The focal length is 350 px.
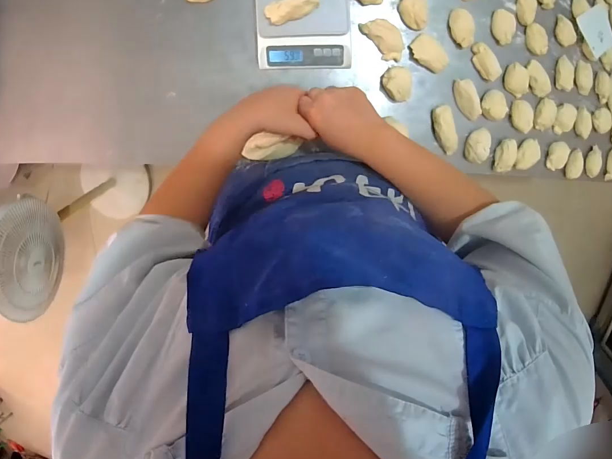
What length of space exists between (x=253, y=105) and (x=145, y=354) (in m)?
0.32

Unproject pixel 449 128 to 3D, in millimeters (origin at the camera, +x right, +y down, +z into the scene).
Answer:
(251, -163, 551)

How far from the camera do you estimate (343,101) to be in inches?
16.82

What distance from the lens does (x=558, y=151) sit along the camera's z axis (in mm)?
584

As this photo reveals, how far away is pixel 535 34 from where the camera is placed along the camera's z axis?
477mm

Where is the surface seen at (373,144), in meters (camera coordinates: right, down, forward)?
(0.085, -0.102, 0.422)

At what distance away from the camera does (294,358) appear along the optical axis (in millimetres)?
194

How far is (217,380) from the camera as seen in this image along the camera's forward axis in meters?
0.19

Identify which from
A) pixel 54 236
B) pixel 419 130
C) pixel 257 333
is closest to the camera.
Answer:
pixel 257 333

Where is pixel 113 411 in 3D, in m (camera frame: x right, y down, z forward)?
(-0.118, 0.125, 0.183)

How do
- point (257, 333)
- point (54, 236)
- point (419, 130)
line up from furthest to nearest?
1. point (54, 236)
2. point (419, 130)
3. point (257, 333)

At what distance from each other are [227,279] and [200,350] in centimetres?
5.9

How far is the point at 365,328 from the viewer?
8.41 inches

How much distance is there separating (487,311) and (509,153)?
1.593 ft

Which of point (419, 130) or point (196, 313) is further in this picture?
point (419, 130)

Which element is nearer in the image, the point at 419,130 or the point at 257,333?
the point at 257,333

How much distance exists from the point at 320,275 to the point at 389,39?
0.45 metres

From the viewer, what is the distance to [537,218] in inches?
12.57

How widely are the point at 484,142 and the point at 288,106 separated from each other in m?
0.37

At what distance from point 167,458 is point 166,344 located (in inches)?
3.22

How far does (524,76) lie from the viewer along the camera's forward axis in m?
0.52

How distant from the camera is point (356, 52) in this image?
51.2cm
